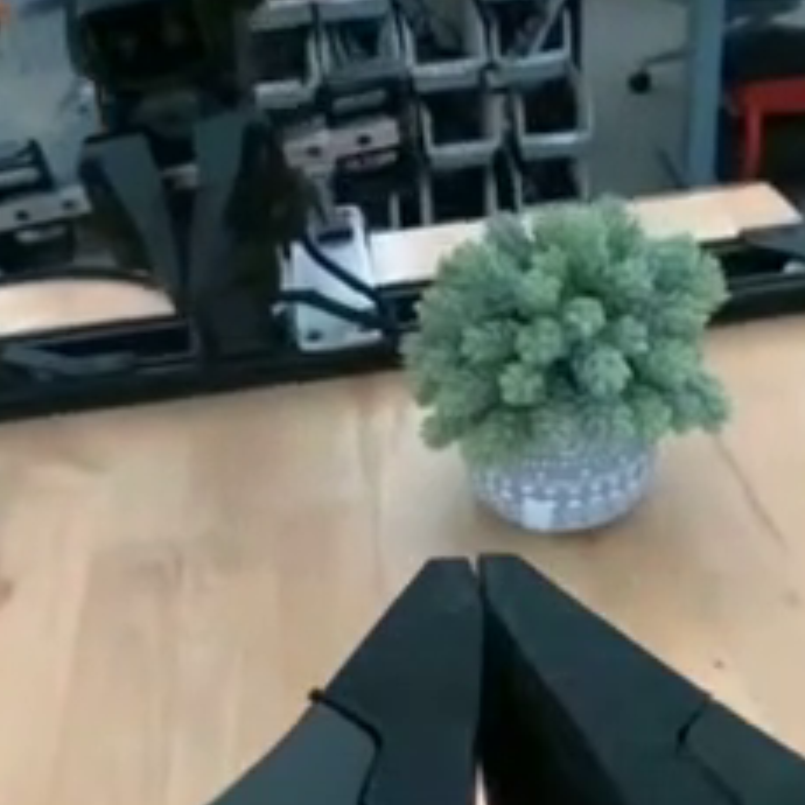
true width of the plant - 13.2 cm
